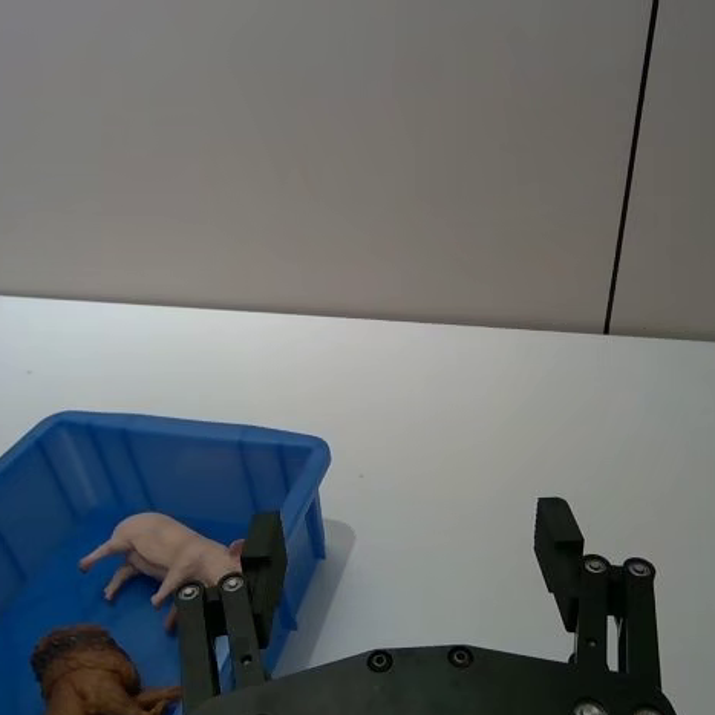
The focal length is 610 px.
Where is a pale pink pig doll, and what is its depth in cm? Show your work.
Location: (161, 550)
Endpoints: (154, 605), (168, 516)
Apparent span = sqrt((168 - 154)^2 + (605 - 516)^2) = 90 px
Actual span: about 4.9 cm
Depth = focal length * actual span / apparent span = 610 * 4.9 / 90 = 33.2 cm
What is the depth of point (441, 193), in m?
0.51
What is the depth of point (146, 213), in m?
0.58
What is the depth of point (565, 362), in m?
0.50
